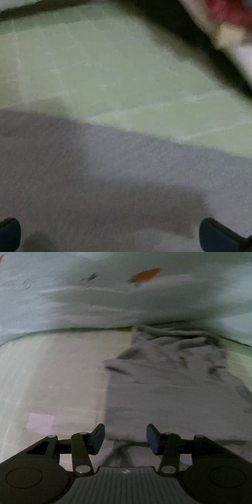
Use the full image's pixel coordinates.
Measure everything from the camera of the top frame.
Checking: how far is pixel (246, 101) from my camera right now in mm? 279 mm, roughly.
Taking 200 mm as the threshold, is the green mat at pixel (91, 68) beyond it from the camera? yes
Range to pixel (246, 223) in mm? Somewhere near 169 mm.
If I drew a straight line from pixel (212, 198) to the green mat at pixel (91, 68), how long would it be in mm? I get 192 mm.
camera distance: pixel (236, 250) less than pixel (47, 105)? yes
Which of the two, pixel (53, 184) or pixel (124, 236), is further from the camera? Pixel (53, 184) is further away.
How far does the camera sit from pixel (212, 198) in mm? 184 mm, roughly.
